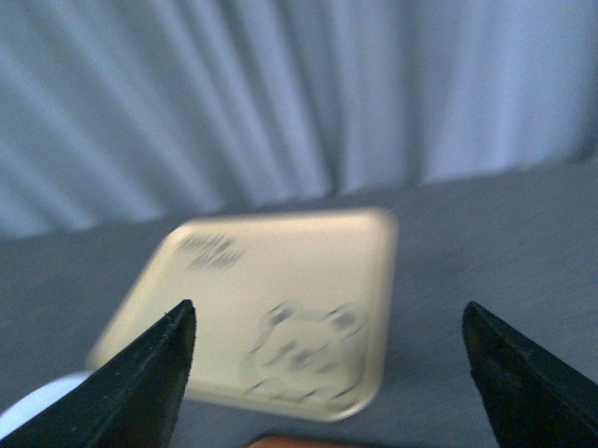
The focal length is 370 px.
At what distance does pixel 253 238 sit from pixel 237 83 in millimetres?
207

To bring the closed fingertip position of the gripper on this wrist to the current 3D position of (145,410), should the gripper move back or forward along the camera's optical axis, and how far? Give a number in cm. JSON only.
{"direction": "back", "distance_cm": 3.1}

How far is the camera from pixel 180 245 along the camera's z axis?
0.543 metres

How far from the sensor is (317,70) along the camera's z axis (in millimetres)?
386

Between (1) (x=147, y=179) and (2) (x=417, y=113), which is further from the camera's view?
(1) (x=147, y=179)

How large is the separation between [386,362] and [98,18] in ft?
1.454

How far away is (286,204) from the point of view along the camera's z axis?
503 millimetres

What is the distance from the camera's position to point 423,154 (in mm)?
421

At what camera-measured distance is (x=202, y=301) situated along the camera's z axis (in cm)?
44.6

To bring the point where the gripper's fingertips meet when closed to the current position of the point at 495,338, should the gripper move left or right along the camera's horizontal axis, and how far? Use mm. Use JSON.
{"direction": "right", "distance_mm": 36}

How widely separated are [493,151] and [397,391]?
291 millimetres

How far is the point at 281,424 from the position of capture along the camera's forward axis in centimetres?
31.0

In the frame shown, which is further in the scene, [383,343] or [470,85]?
[470,85]

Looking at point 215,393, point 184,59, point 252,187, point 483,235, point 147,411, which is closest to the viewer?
point 147,411

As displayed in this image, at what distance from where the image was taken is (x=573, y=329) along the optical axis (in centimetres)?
31.8

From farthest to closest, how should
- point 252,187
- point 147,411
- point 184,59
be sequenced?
1. point 252,187
2. point 184,59
3. point 147,411

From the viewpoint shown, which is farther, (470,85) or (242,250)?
(242,250)

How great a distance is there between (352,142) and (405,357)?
9.34 inches

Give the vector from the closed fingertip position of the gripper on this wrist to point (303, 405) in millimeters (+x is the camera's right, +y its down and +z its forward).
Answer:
(-5, 130, 217)

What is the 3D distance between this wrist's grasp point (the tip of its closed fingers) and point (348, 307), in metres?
0.299

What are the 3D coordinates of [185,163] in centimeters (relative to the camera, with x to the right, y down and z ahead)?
(-14.4, -8.2, 47.1)

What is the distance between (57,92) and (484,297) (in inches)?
20.74

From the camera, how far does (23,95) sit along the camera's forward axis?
1.451ft

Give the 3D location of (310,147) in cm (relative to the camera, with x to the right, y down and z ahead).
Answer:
(1.4, -9.6, 44.5)

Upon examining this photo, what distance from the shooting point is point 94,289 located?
0.513 m

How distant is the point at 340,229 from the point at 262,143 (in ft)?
0.491

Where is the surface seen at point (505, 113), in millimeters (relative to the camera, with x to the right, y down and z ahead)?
(222, -124, 396)
